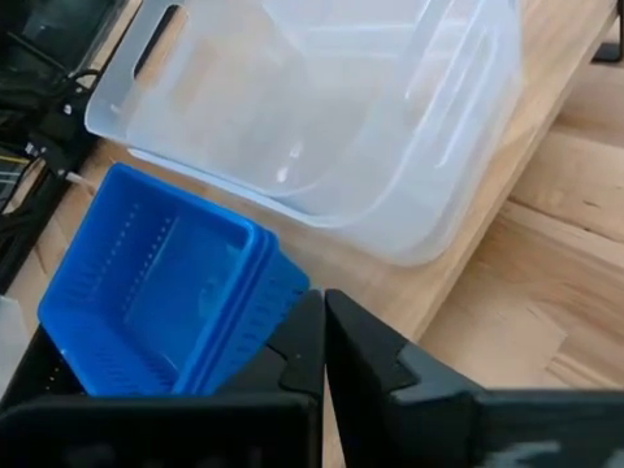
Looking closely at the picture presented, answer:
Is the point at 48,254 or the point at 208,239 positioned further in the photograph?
the point at 48,254

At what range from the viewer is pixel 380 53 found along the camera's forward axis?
0.279 meters

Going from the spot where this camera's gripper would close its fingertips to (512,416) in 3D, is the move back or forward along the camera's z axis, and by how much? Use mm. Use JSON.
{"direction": "back", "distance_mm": 74}

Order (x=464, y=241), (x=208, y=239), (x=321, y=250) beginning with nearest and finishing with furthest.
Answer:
(x=464, y=241) → (x=321, y=250) → (x=208, y=239)

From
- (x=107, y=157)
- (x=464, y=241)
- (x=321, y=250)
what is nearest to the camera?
(x=464, y=241)

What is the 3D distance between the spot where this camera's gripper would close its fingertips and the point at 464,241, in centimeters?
12.3

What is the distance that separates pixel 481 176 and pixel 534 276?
0.061 meters

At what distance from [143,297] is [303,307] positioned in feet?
0.810

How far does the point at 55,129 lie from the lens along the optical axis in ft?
1.826

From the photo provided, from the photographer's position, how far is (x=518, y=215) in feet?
0.792

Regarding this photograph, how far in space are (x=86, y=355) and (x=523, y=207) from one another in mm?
260

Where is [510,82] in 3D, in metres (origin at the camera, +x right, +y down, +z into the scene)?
(0.097, -0.075, 0.214)

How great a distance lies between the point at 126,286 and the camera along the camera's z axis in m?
0.300

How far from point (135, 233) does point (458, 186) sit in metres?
0.216

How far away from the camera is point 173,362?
0.889 ft

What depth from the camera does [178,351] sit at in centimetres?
27.2

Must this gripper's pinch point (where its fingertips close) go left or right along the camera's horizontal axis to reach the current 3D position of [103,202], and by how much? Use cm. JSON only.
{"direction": "left", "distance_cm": 14.4}

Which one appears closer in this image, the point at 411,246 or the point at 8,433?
the point at 8,433

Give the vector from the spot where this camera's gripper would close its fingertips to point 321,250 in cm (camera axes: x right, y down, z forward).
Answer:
(0.2, -0.9, 14.1)

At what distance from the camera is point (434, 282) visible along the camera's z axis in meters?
0.209

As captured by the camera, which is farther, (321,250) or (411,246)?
(321,250)

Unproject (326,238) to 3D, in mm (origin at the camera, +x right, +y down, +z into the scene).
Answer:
(8, 3, 252)

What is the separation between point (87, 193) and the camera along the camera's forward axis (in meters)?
0.546

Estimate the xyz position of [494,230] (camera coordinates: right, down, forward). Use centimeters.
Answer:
(10.3, -0.2, 24.5)

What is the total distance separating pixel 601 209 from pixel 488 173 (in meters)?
0.062

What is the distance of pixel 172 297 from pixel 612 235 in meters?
0.261

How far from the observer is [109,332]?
281mm
